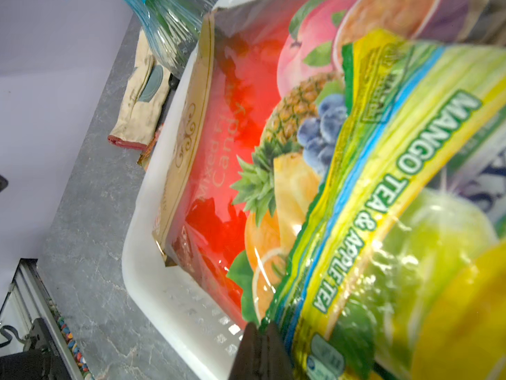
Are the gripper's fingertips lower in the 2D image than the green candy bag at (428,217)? Yes.
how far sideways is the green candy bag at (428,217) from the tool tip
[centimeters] 4.3 centimeters to the right.
